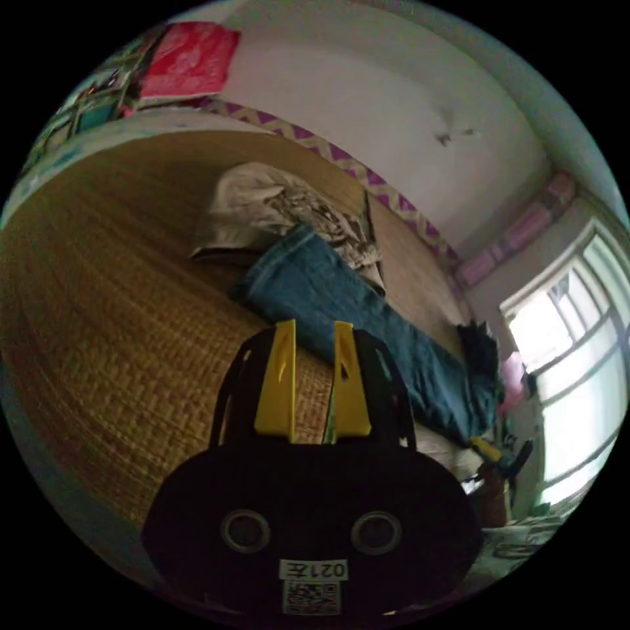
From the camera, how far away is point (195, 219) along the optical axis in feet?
0.921

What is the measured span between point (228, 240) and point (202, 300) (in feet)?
0.324

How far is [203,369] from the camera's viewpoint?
0.620 feet

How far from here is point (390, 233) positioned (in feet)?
3.343

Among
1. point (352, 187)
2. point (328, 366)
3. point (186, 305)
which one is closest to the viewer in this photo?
point (186, 305)

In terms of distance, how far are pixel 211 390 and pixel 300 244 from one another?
0.846 feet

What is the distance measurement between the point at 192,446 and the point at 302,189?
641mm

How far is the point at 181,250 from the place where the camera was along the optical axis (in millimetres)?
238

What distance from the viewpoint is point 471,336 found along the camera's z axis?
0.784 metres

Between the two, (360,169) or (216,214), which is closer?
(216,214)

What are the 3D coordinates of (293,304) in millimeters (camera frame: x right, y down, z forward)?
(-40, -25, 287)

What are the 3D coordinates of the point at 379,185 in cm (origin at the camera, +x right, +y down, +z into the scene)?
(61.8, -138.9, 154.1)

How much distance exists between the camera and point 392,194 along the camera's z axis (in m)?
1.576

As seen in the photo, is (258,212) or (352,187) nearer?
(258,212)

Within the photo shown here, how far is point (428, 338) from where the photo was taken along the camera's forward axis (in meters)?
0.560

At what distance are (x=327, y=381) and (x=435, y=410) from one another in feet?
1.191

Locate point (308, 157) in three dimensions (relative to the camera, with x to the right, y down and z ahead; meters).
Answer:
(-0.085, -1.221, 1.065)

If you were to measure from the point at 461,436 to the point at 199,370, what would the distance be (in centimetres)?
68.4

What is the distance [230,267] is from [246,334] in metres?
0.121

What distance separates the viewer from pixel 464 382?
59.2cm

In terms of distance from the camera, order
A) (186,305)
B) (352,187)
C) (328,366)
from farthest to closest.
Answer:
1. (352,187)
2. (328,366)
3. (186,305)

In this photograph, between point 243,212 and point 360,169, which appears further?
point 360,169

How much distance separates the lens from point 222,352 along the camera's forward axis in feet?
0.697
